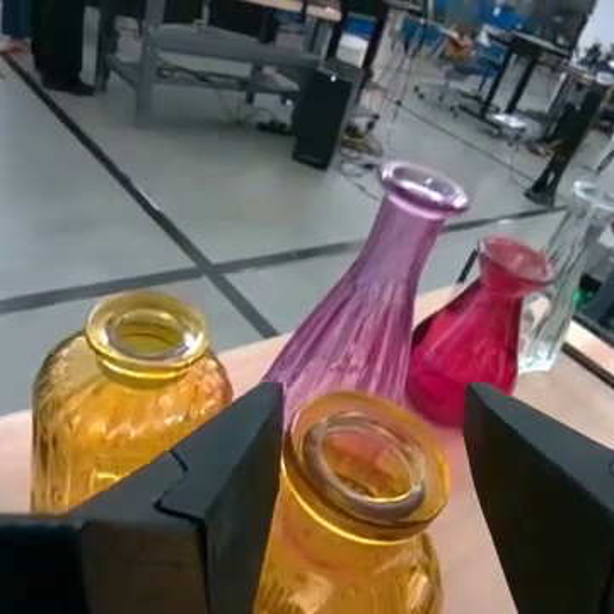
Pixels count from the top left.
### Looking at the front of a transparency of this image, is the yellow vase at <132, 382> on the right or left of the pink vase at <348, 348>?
left

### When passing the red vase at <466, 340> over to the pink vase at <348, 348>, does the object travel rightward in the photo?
no

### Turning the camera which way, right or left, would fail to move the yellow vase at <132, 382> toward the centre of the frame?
right

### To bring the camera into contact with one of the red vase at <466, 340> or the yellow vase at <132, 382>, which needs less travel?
the yellow vase

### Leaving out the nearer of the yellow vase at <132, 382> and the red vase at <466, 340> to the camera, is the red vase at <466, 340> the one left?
yes

